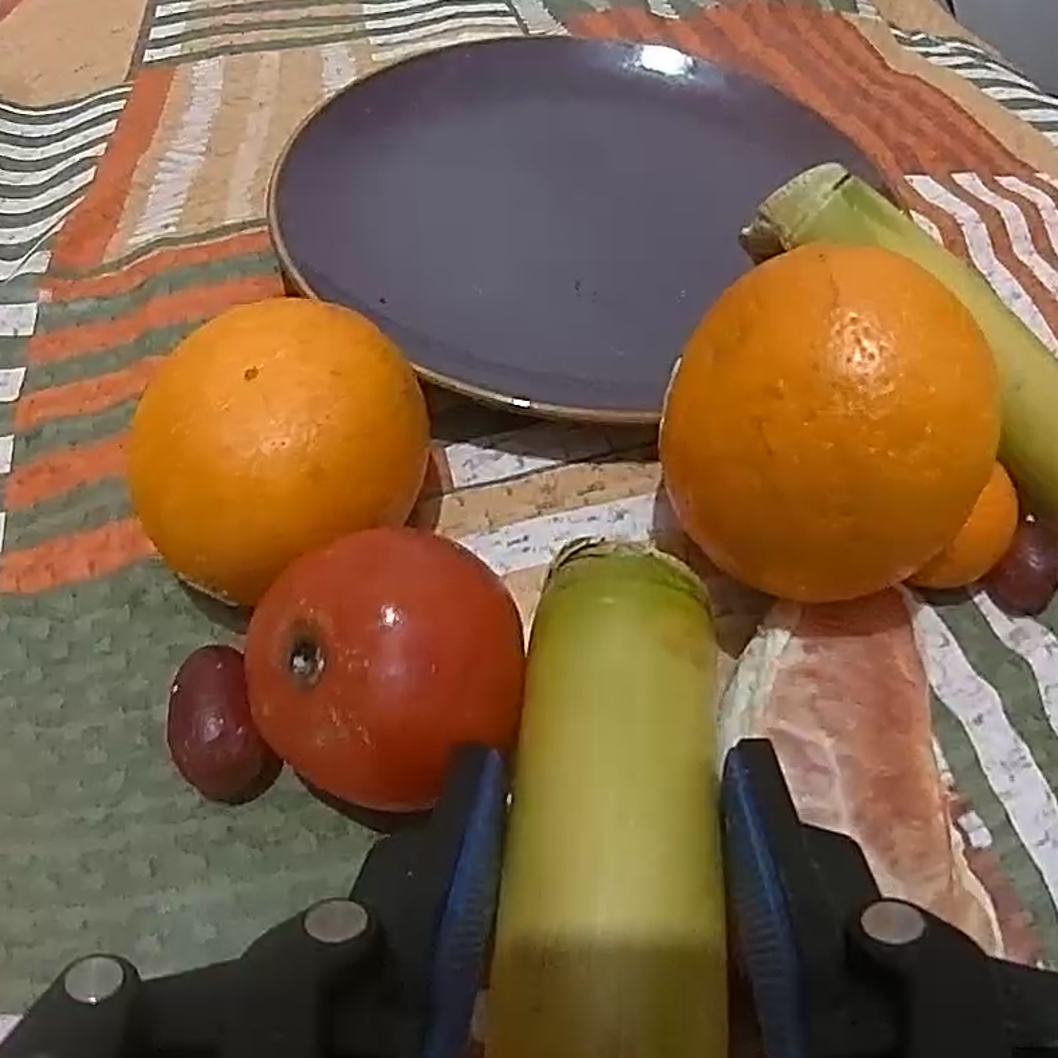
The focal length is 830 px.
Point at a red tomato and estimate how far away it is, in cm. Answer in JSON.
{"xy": [388, 647], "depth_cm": 11.9}
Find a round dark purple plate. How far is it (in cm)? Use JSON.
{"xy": [537, 211], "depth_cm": 23.6}
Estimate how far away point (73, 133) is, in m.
0.269
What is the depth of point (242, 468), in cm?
13.5
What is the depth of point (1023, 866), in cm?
13.6
